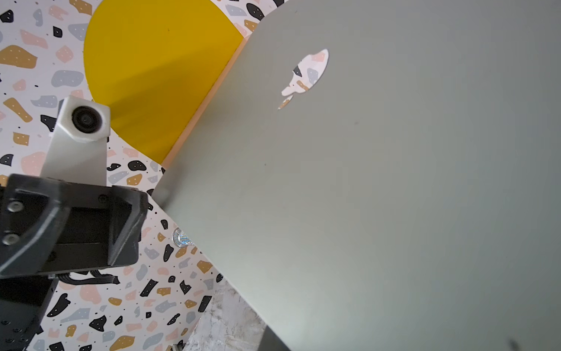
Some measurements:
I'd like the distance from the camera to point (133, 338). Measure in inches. 28.6
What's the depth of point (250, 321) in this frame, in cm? 62.9
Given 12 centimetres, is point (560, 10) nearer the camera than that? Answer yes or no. yes
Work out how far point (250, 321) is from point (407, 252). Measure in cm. 66.4
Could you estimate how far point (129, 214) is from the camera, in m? 0.205
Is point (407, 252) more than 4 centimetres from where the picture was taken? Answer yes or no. yes
